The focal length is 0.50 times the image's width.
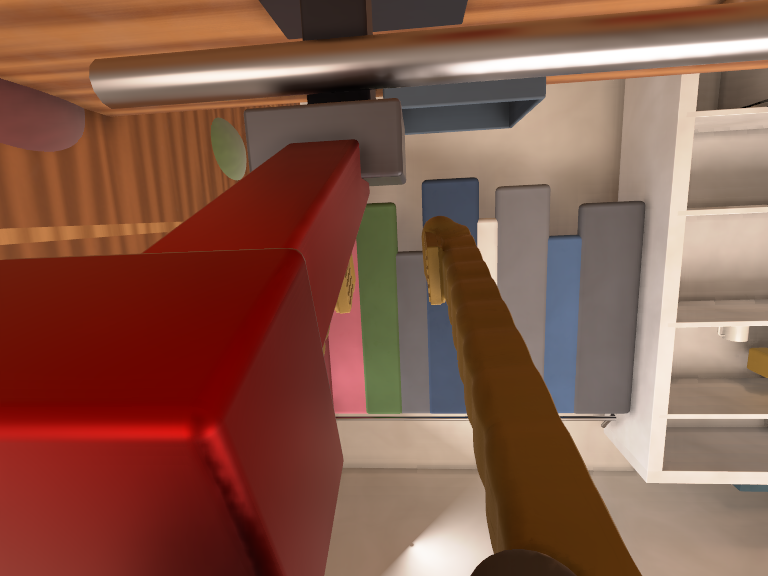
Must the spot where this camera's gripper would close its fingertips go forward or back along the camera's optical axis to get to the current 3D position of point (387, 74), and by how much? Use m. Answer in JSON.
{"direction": "back", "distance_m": 0.075}

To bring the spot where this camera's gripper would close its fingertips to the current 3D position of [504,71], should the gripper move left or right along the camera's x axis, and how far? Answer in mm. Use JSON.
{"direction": "right", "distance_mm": 45}

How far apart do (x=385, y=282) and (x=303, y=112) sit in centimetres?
188.9

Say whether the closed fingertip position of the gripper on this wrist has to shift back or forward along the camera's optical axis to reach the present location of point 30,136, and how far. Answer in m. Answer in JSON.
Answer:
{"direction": "forward", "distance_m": 0.270}

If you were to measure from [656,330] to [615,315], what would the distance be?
0.189 m

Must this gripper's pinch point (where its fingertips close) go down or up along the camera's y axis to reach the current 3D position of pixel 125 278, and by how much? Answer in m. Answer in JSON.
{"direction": "down", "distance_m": 0.016}

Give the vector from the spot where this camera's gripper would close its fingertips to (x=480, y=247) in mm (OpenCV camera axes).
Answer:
(479, -185, 1733)

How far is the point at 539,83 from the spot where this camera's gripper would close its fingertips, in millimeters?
331

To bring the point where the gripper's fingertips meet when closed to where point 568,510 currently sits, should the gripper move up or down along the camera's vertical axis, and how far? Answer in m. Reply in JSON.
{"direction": "down", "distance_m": 0.055}

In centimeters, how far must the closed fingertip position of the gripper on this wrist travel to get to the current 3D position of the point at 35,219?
53.9

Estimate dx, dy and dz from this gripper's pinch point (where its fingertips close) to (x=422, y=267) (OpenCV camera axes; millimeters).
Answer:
(194, -87, 1776)

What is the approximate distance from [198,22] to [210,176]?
65.0 centimetres

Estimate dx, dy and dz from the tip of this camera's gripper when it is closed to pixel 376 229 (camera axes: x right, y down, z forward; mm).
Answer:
(-40, -278, 1754)

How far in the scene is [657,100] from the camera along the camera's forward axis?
5.783 ft

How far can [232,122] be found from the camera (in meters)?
1.075

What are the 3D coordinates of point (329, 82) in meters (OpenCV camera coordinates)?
(-0.022, -0.084, 0.161)

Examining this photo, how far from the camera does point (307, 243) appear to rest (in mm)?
74

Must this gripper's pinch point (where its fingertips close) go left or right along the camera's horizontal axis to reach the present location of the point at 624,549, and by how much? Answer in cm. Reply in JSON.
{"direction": "right", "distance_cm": 3.4}

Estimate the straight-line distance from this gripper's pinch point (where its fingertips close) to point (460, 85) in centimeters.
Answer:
30.3

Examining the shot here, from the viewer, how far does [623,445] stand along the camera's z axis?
7.070ft
